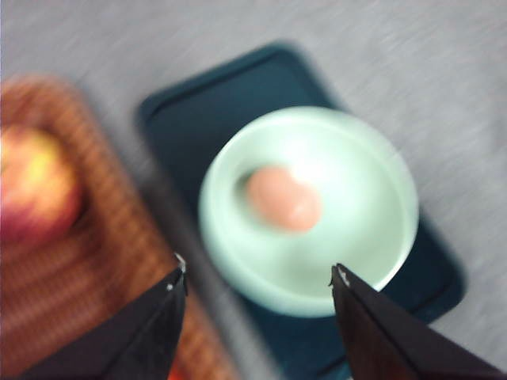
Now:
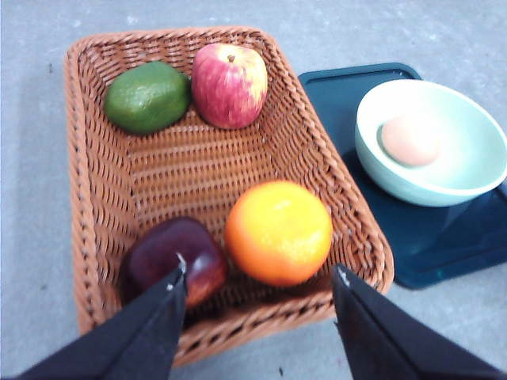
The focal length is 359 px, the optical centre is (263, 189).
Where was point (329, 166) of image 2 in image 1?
hidden
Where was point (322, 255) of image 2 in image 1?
out of view
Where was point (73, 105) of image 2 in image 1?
out of view
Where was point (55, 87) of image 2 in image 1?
out of view
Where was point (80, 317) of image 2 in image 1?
out of view
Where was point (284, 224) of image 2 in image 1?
out of view
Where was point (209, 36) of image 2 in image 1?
out of view
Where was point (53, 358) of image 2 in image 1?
on the gripper
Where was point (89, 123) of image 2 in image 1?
out of view
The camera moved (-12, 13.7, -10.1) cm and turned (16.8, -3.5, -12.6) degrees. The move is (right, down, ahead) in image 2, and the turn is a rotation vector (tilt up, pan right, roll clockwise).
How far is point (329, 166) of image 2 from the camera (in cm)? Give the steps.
Same point in image 1: hidden, so can't triangulate
Estimated depth ~ 28.7 cm
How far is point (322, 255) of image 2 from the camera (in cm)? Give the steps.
Same point in image 1: out of view, so can't triangulate
Estimated depth ~ 24.1 cm
